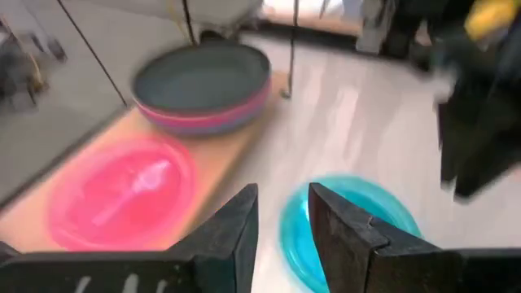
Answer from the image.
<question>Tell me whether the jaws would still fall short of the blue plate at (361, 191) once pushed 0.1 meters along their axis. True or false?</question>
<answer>True.</answer>
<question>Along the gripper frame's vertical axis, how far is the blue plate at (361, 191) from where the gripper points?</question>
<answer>Down: 0.111 meters.</answer>
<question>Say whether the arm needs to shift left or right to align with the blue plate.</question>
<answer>right</answer>
